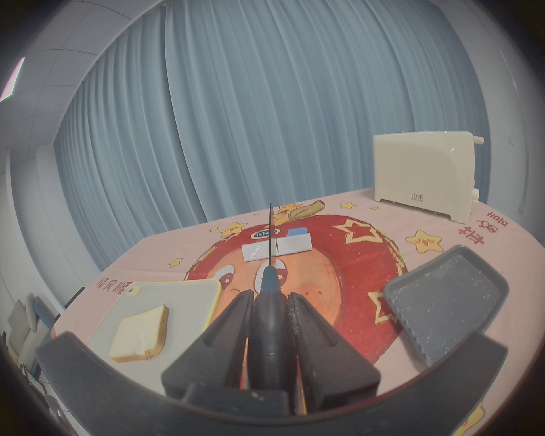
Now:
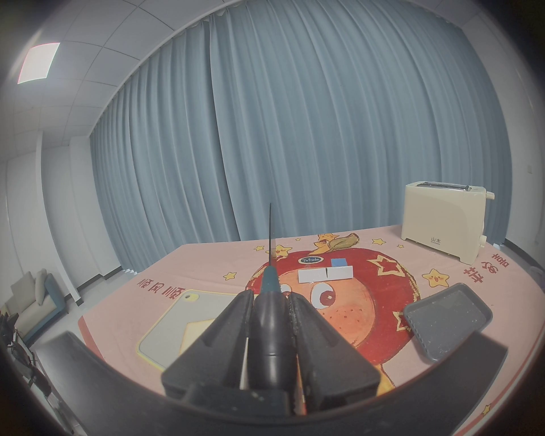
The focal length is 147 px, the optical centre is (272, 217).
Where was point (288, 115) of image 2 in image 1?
[247, 88]
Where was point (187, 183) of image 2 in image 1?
[149, 174]
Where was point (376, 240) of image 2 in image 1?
[345, 205]
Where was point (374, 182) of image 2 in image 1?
[344, 150]
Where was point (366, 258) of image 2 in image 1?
[332, 225]
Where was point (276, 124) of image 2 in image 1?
[234, 98]
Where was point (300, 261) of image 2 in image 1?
[252, 236]
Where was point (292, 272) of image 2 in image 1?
[240, 250]
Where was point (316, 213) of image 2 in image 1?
[285, 189]
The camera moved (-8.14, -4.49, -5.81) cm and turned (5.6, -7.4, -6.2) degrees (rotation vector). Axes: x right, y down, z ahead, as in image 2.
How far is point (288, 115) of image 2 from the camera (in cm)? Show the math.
Same point in image 1: (247, 88)
Lens distortion: too large to triangulate
Depth by eye ~ 83.7 cm
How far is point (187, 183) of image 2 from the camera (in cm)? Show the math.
Same point in image 1: (149, 174)
Lens distortion: too large to triangulate
Depth by eye ~ 114.6 cm
